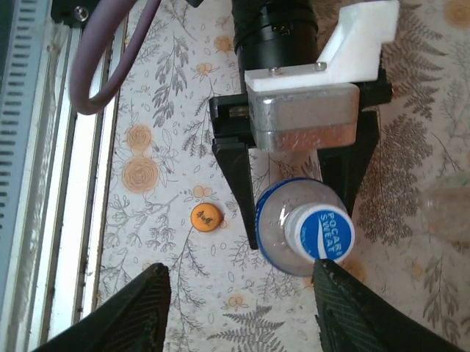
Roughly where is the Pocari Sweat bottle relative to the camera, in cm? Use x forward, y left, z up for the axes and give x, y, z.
(16.5, -2.6, -3.9)
